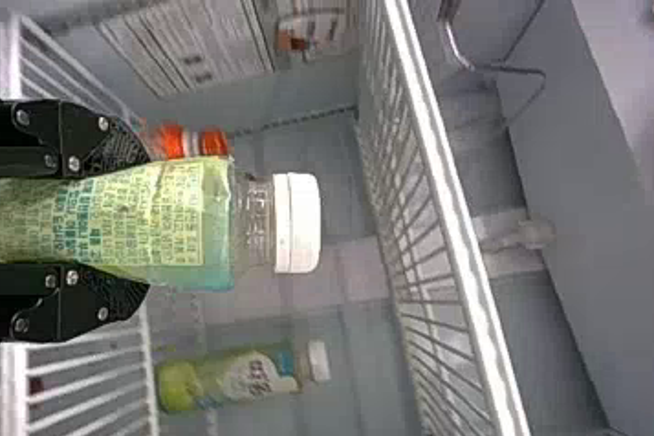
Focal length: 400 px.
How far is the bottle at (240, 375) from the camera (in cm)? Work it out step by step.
Actual span ≈ 17.2 cm
Edge pixels: (159, 390), (326, 360)
Apparent span = √((326 - 159)² + (390 - 360)²) = 170 px
Depth = focal length × actual span / apparent span = 400 × 17.2 / 170 = 40.5 cm
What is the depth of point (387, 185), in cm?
45.9
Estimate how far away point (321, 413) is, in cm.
54.0
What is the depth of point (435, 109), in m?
0.236
